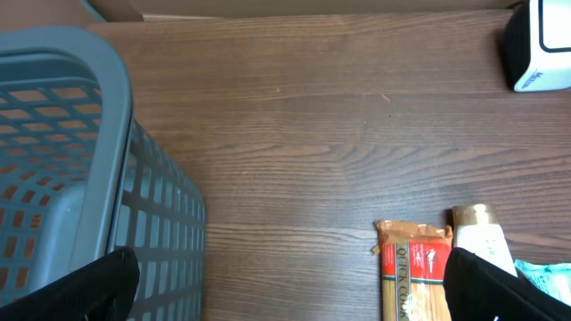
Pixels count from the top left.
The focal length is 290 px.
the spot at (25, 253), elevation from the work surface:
6 cm
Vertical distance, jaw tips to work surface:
32 cm
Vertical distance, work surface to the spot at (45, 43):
28 cm
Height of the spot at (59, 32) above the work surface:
28 cm
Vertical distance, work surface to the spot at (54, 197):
5 cm
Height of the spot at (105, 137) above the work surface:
28 cm
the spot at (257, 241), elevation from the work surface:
0 cm
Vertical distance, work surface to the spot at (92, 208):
28 cm
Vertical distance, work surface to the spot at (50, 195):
6 cm
